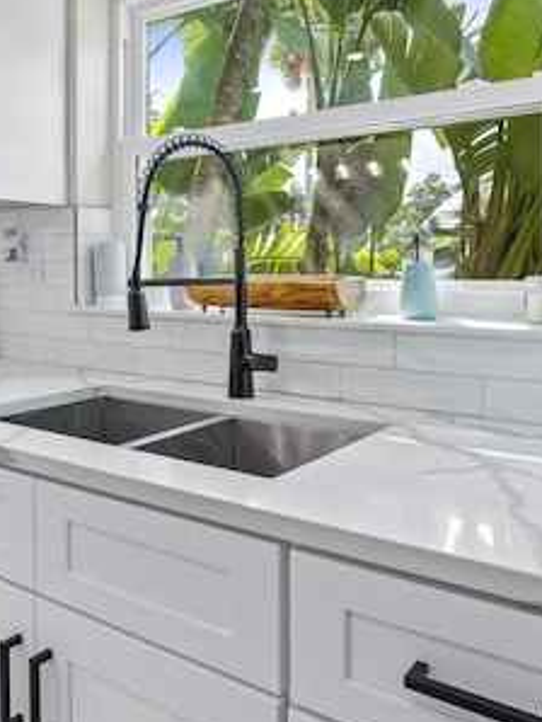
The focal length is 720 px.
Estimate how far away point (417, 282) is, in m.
1.629
